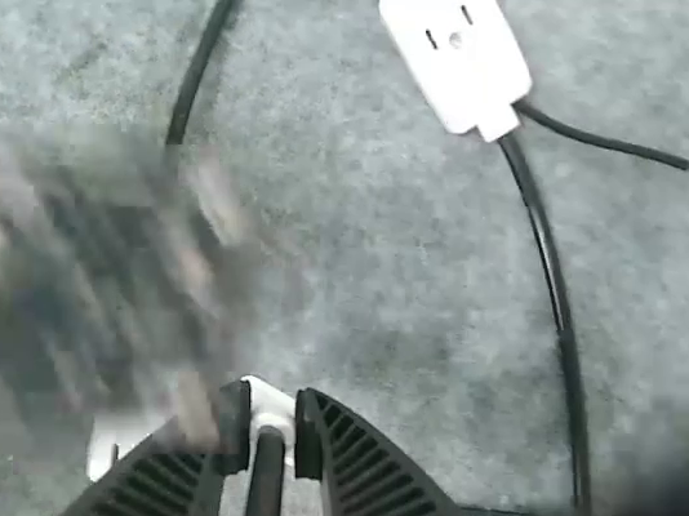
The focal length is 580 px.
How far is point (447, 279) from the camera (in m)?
0.201
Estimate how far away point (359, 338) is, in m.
0.199
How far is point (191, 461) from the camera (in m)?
0.104
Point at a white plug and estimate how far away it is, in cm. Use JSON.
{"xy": [458, 45], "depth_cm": 18.4}
